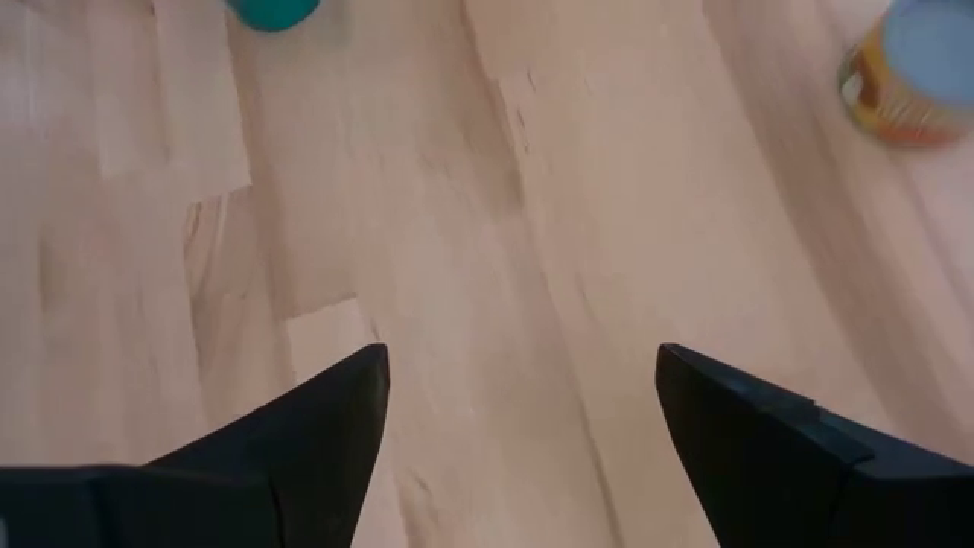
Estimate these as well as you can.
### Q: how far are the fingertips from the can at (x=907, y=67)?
The can at (x=907, y=67) is located 208 mm from the end effector's fingertips.

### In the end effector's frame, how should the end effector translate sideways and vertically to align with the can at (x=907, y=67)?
In the gripper's frame, pointing the fingers straight at the can at (x=907, y=67) calls for a shift of 159 mm to the right and 66 mm up.

